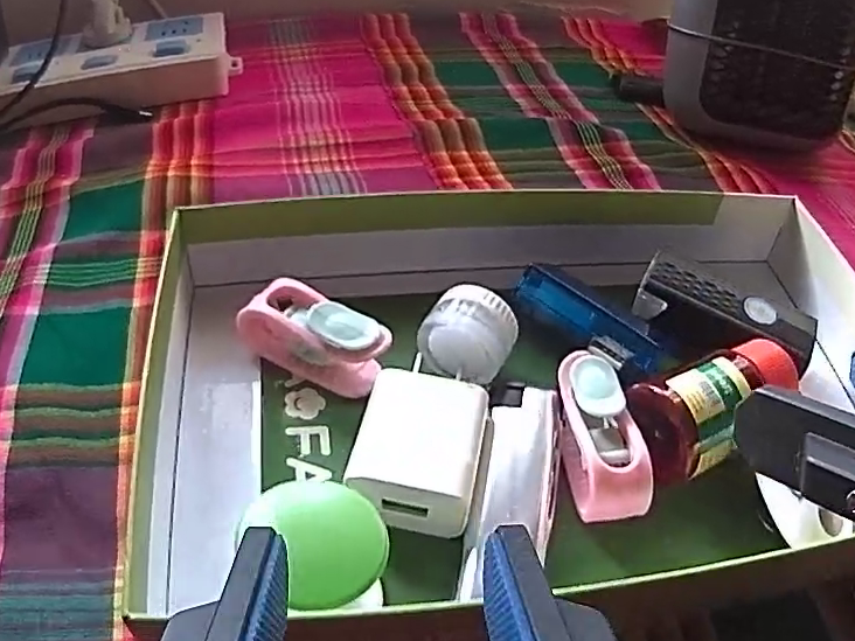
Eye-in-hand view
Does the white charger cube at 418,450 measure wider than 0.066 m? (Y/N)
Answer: N
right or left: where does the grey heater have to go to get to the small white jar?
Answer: Left
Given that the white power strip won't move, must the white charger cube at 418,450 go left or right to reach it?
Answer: Left
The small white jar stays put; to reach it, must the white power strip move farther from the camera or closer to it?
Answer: Closer
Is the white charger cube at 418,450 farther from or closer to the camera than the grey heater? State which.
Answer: Closer
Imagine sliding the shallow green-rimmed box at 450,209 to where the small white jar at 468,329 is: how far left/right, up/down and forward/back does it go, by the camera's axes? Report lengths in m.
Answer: 0.002 m to the right, 0.043 m down and 0.033 m back
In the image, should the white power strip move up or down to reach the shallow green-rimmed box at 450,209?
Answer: Down
